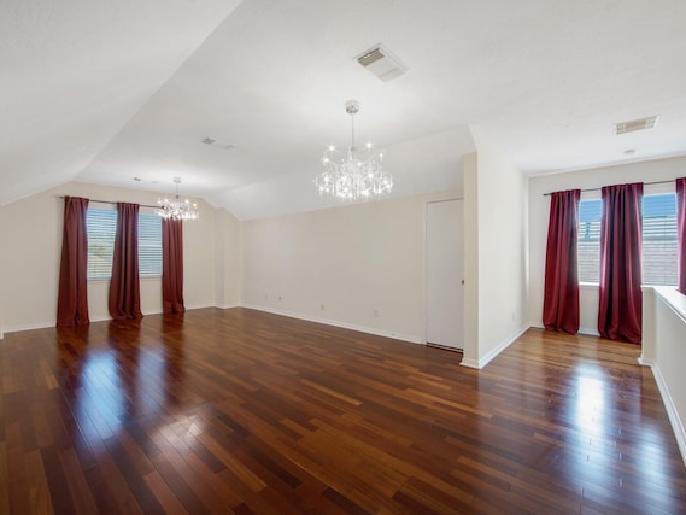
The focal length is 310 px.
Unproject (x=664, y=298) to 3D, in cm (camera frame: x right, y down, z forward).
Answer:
(299, 38, 299)

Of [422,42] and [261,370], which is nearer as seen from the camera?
[422,42]

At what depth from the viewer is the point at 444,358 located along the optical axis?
4.08 m

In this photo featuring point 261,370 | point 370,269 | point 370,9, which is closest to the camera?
point 370,9

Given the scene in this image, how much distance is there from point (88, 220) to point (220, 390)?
5375 mm

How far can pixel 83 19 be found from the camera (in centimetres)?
118

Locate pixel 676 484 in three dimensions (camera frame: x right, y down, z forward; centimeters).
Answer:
(195, 132, 188)

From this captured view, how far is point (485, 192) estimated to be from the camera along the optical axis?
388cm

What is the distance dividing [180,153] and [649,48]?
4.80 m

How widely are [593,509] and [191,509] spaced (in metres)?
2.11

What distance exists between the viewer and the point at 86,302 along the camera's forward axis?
5.96 m

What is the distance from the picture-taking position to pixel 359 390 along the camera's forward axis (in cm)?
312

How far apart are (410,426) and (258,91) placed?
300 centimetres

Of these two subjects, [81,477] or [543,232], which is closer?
[81,477]

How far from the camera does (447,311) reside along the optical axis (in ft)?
15.0

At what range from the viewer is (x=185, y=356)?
4.08 metres

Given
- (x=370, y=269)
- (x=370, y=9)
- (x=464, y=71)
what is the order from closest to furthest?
(x=370, y=9)
(x=464, y=71)
(x=370, y=269)

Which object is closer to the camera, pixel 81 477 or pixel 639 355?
pixel 81 477

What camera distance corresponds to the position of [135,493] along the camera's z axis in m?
1.71

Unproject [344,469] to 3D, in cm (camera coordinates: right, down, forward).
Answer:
(0, 133, 196)

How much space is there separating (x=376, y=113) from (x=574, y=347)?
428 cm

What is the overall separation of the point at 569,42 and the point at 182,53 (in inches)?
98.2

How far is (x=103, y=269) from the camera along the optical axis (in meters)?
6.33
